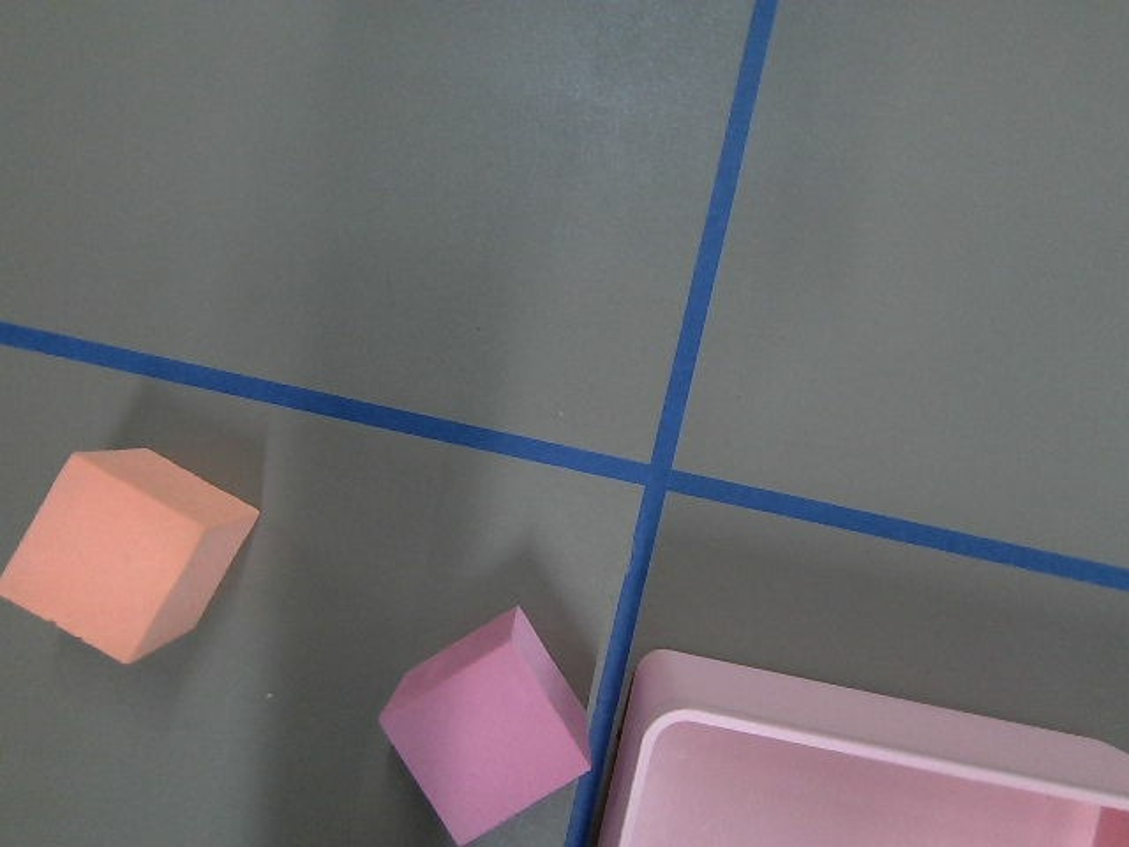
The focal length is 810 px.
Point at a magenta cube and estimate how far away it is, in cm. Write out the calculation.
Location: (484, 722)
Endpoints: (442, 652), (535, 800)
Apparent size = sqrt((535 - 442)**2 + (800 - 652)**2) = 175 px
True size ~ 7.2 cm
Depth = focal length * true size / apparent size = 810 * 7.2 / 175 = 33.3 cm
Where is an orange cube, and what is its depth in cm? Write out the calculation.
Location: (131, 542)
Endpoints: (79, 636), (174, 464)
Apparent size = sqrt((174 - 79)**2 + (636 - 464)**2) = 196 px
True size ~ 8.0 cm
Depth = focal length * true size / apparent size = 810 * 8.0 / 196 = 33.1 cm
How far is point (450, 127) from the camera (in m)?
0.365
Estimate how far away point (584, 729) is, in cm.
34.5
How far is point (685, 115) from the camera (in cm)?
36.6
